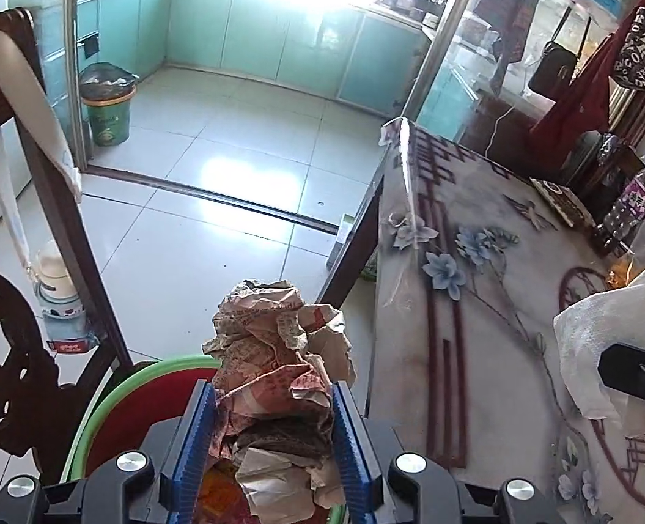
Q1. Between the surface at [329, 209] and the surface at [206, 229], what's closest to the camera?
A1. the surface at [206, 229]

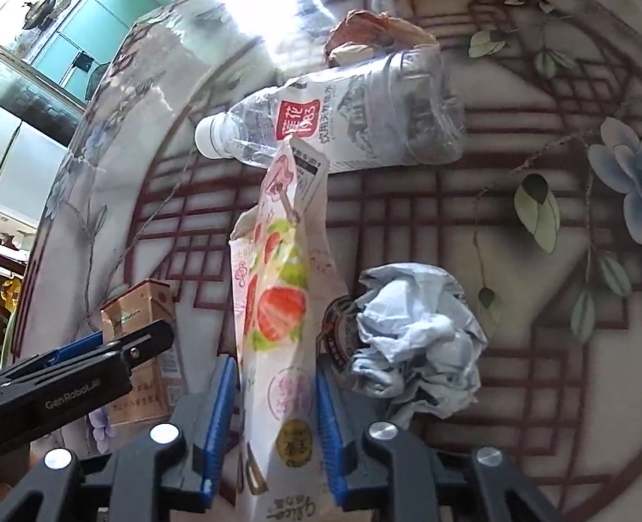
Q2. Between the surface at [121, 413] and the surface at [419, 367], what's closest to the camera?
A2. the surface at [419, 367]

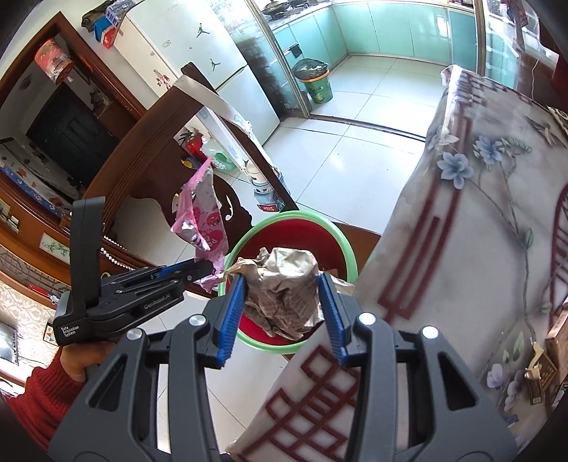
Q3. Between the surface at [148, 294] and the surface at [437, 124], what's closest to the camera?
A3. the surface at [148, 294]

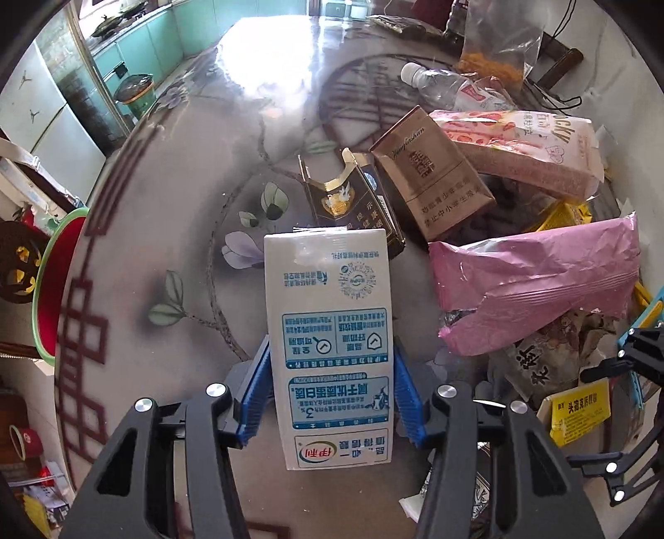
Q4. Between the surface at [379, 348] and the surface at [186, 381], what's closest to the camera?
A4. the surface at [379, 348]

